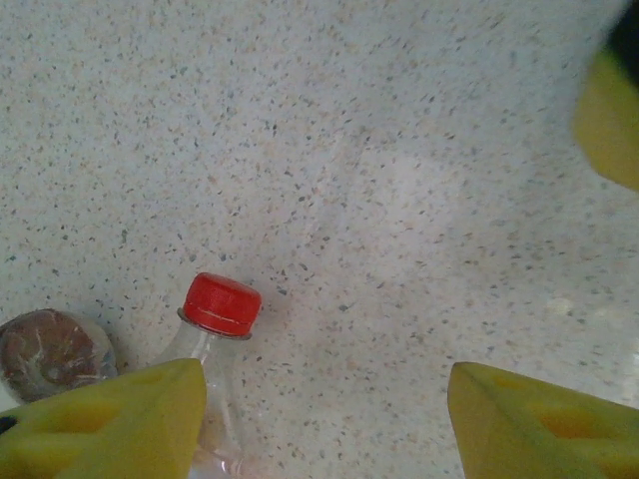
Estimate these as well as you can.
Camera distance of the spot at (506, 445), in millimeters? 66 mm.
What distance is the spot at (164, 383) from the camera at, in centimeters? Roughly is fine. About 8 cm from the camera.
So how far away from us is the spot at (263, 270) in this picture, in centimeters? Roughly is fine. Somewhere near 20 cm.
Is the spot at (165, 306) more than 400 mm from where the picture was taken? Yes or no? No
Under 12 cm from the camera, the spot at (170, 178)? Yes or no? No
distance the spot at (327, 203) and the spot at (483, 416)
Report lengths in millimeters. I get 136 mm.
